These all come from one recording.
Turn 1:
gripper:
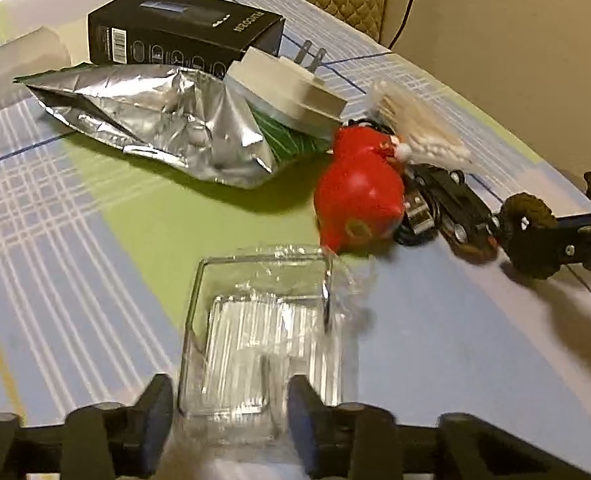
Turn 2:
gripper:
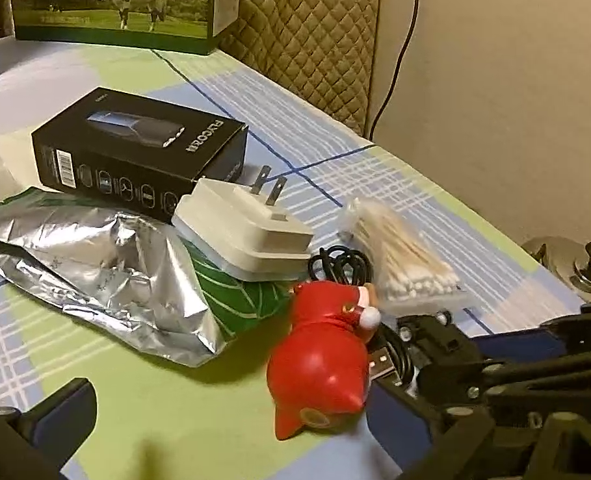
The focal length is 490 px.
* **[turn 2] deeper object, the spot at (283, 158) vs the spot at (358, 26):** The spot at (358, 26)
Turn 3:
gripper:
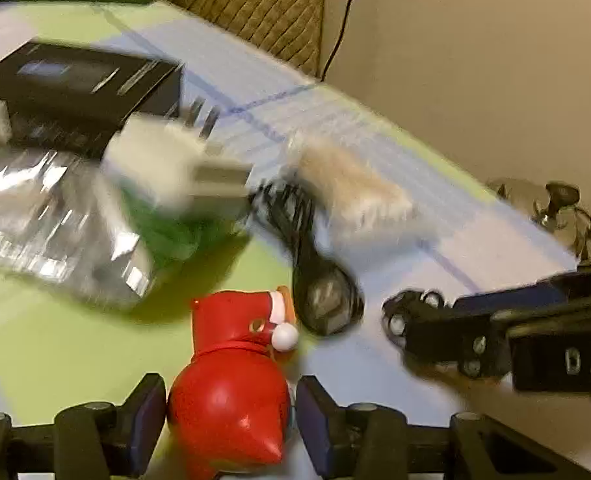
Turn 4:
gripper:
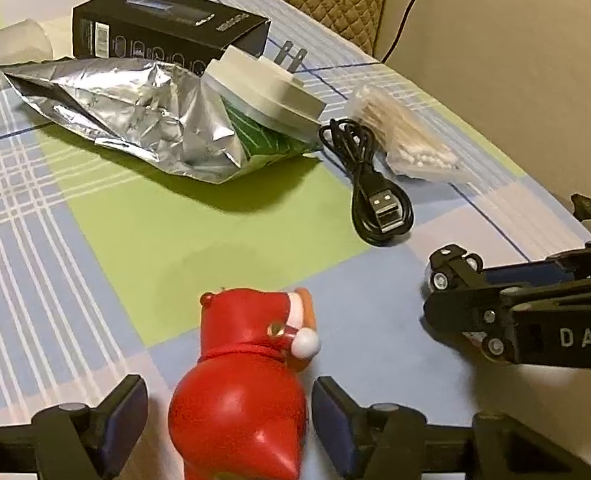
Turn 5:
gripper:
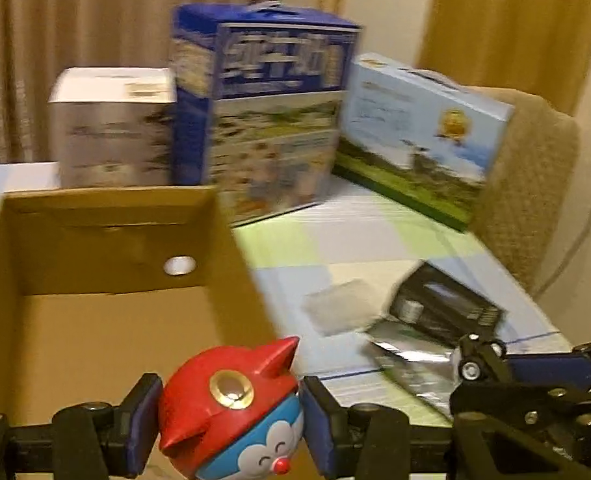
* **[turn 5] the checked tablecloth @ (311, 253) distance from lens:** 63.8 cm
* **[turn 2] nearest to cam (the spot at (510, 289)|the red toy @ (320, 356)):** The red toy @ (320, 356)
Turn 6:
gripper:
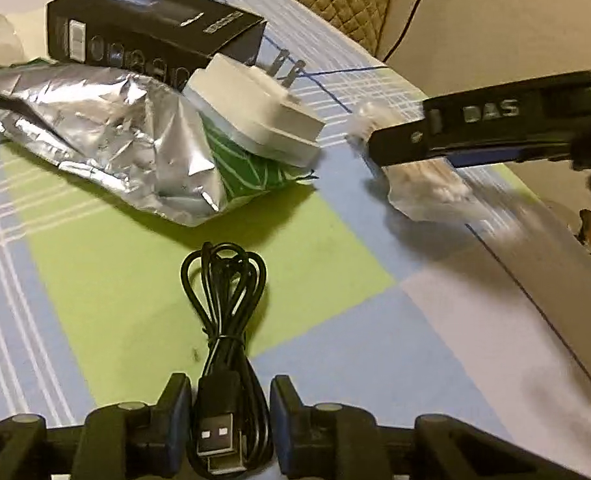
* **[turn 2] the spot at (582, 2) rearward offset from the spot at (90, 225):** 36.0 cm
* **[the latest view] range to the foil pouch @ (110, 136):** 21.5 cm
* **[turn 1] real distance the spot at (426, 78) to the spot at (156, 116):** 26.0 cm
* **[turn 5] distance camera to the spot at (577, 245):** 105.6 cm
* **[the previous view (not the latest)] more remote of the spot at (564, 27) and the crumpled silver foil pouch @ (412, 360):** The spot at (564, 27)
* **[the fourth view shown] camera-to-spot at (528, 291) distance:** 16.4 cm
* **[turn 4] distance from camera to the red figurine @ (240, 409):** 12.4 cm
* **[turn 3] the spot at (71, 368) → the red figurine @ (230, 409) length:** 9.6 cm
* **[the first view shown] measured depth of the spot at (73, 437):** 7.9 cm
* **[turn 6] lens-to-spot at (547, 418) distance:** 20.4 cm
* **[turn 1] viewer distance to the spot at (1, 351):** 17.6 cm
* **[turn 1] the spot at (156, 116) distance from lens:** 25.8 cm
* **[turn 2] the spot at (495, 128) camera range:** 81.3 cm
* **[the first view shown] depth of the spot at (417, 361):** 21.3 cm
